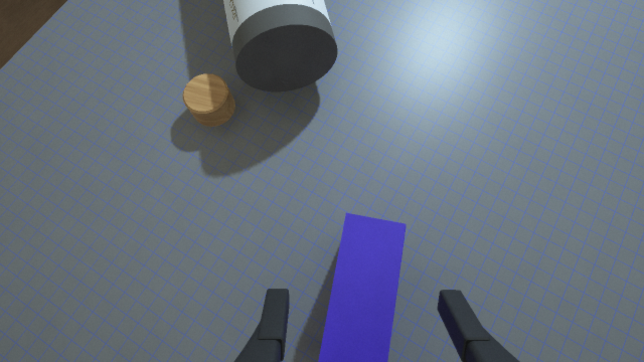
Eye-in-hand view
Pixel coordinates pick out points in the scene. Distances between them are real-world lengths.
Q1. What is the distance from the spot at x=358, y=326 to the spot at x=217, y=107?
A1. Roughly 6.4 inches

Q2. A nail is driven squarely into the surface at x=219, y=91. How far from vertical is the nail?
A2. Roughly 1°

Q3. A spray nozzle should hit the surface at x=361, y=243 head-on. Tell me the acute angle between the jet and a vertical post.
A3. Roughly 0°

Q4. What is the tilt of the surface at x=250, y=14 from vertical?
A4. Roughly 61°

